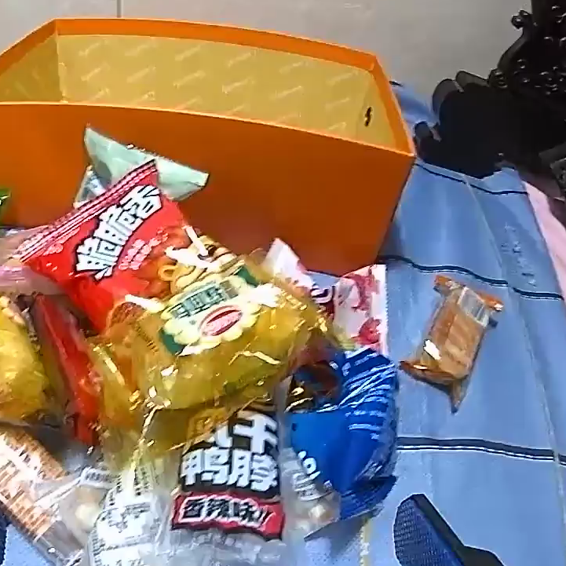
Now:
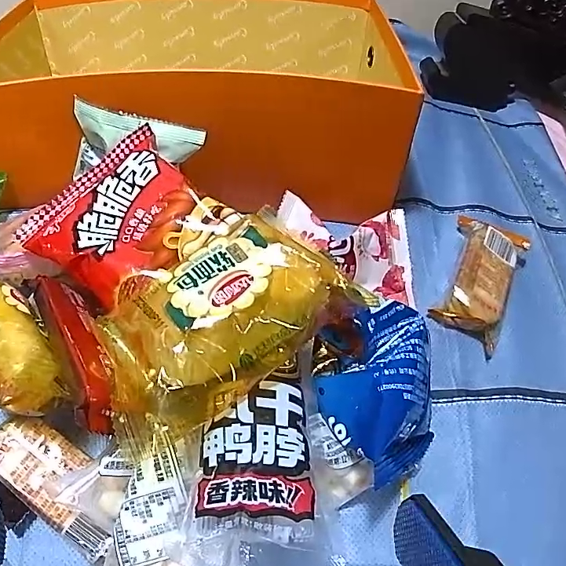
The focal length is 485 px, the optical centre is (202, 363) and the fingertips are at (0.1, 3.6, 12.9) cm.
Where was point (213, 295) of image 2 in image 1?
[203, 325]
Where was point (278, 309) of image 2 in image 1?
[263, 344]
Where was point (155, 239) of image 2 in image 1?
[151, 270]
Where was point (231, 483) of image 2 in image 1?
[207, 501]
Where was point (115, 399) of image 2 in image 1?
[103, 413]
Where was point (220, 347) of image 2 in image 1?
[207, 374]
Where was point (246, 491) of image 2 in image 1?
[221, 508]
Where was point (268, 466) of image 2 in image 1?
[242, 488]
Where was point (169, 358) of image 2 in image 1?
[158, 380]
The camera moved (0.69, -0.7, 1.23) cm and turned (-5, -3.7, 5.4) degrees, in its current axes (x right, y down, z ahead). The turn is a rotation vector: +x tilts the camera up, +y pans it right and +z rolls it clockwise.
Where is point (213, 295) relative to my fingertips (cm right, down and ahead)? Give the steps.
Same point in image 1: (203, 325)
Lens distortion: small
With the camera's turn undone = (203, 325) rotated by (5, 3.7, -5.4) degrees = (229, 281)
Parallax in x = 229 - 213 = 16 px
Pixels from centre = 229 - 202 = 27 px
Depth = (focal length · move right - pixels from centre · move ahead) / parallax = (485 · 0.69 - 27 · 1.23) / 16 = (334.65 - 33.21) / 16 = 301.44 / 16 = 18.8 cm
Right of the camera = (x - centre x) · depth / focal length = (213 - 202) · 18.8 / 485 = 0.4 cm
Down from the camera = (y - centre y) · depth / focal length = (295 - 363) · 18.8 / 485 = -2.6 cm
From the fingertips = (right, down, depth) - fingertips = (0.4, -2.6, 18.8) - (0.1, 3.6, 12.9) = (0.3, -6.2, 5.9) cm
Would closing now pinch that exact spot? no
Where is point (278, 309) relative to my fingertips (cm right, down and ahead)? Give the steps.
Same point in image 1: (263, 344)
Lens distortion: small
With the camera's turn undone = (263, 344) rotated by (5, 3.7, -5.4) degrees = (292, 294)
Parallax in y = 294 - 309 = -15 px
Pixels from centre = 294 - 363 = -69 px
Depth = (focal length · move down - pixels from centre · move ahead) / parallax = (485 · (-0.7) - (-69) · 1.23) / (-15) = (-339.5 - (-84.87)) / (-15) = -254.63 / (-15) = 17.0 cm
Right of the camera = (x - centre x) · depth / focal length = (278 - 202) · 17.0 / 485 = 2.7 cm
Down from the camera = (y - centre y) · depth / focal length = (309 - 363) · 17.0 / 485 = -1.9 cm
From the fingertips = (right, down, depth) - fingertips = (2.7, -1.9, 17.0) - (0.1, 3.6, 12.9) = (2.6, -5.5, 4.1) cm
Would closing now pinch that exact spot? no
